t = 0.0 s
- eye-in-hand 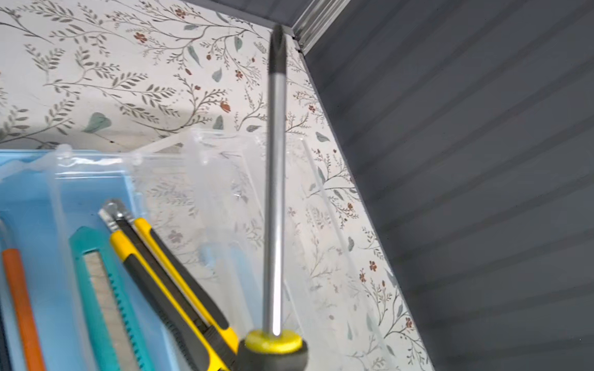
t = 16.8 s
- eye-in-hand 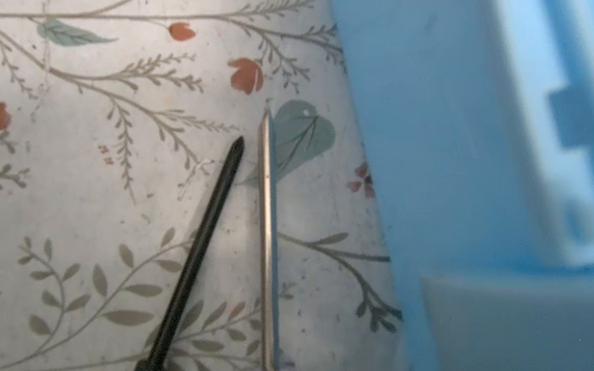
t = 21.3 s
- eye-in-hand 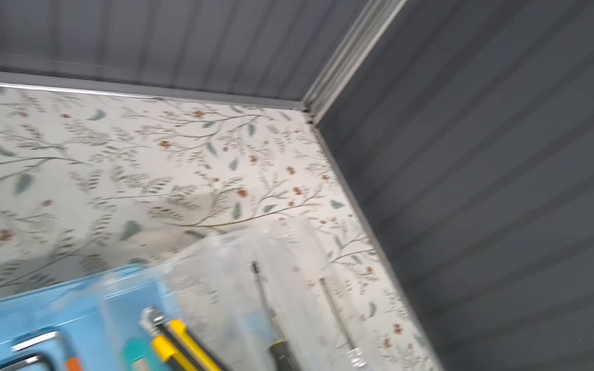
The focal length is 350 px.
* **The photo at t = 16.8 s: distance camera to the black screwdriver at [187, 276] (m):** 0.10
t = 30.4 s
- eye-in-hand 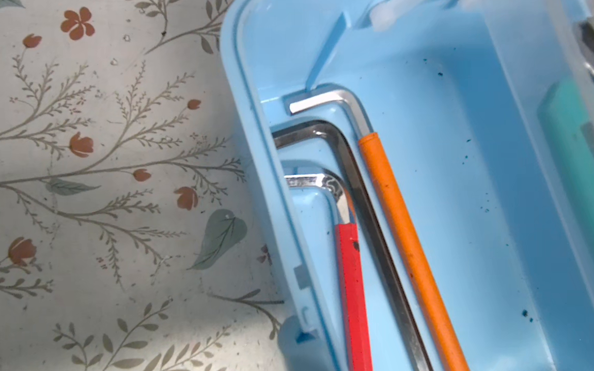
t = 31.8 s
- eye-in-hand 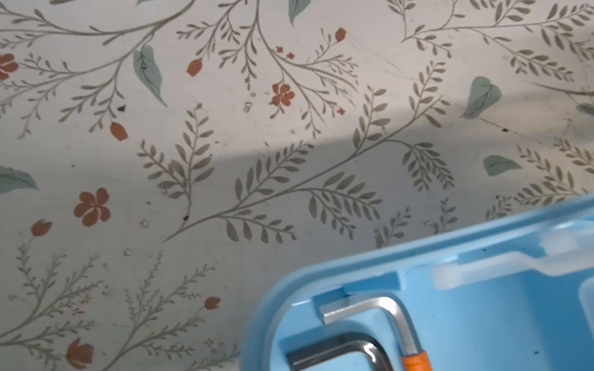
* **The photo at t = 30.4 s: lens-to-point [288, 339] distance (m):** 0.11
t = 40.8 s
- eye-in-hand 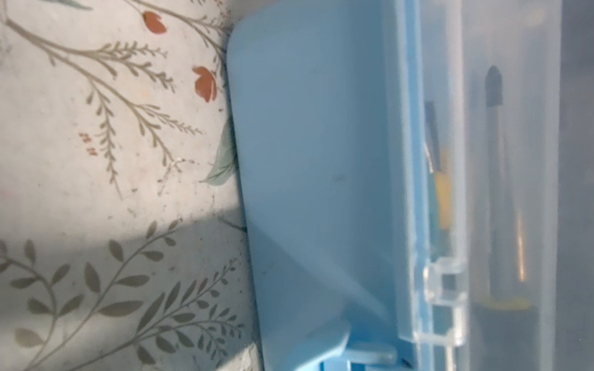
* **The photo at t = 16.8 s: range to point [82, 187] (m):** 0.10
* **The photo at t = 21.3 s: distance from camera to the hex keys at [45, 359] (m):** 0.28
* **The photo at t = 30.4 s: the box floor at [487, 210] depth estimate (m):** 0.21
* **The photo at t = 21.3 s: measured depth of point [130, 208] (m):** 0.41
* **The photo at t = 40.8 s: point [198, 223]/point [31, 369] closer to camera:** point [31, 369]
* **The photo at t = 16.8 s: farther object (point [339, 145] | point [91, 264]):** point [339, 145]
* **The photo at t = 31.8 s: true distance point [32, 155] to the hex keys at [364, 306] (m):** 0.17
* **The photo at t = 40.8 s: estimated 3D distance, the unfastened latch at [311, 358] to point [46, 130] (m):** 0.09
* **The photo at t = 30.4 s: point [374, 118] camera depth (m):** 0.21
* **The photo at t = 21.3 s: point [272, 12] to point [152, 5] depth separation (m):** 0.10
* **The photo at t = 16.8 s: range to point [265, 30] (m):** 0.12
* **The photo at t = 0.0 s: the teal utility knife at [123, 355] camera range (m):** 0.20
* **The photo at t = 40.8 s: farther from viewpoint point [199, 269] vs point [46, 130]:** point [199, 269]
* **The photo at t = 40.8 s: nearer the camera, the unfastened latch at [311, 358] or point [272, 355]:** unfastened latch at [311, 358]
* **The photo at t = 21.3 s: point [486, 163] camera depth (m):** 0.54
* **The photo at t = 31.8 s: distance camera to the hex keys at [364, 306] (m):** 0.16
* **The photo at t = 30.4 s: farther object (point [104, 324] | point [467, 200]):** point [467, 200]
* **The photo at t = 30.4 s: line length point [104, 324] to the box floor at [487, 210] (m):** 0.22
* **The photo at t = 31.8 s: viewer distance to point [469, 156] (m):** 0.20
